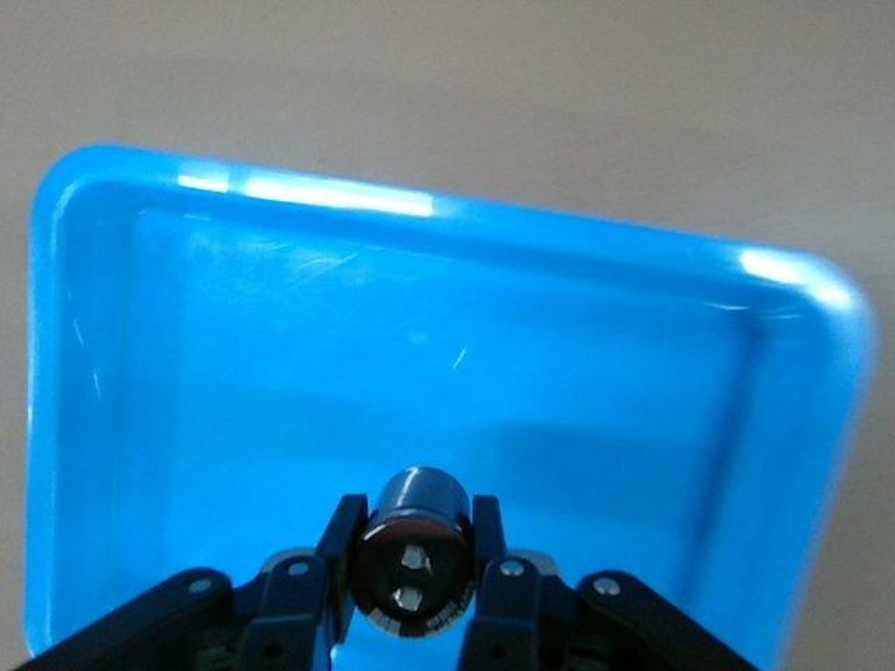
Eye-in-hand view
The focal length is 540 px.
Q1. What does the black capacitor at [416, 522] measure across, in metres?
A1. The black capacitor at [416, 522] has a width of 0.029 metres.

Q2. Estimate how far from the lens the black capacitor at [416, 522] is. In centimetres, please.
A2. In this image, the depth of the black capacitor at [416, 522] is roughly 13.1 centimetres.

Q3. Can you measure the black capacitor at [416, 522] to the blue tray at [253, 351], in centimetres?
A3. The straight-line distance between the black capacitor at [416, 522] and the blue tray at [253, 351] is 14.9 centimetres.

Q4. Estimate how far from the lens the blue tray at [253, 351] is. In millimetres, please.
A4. Relative to the camera, the blue tray at [253, 351] sits at a depth of 249 millimetres.

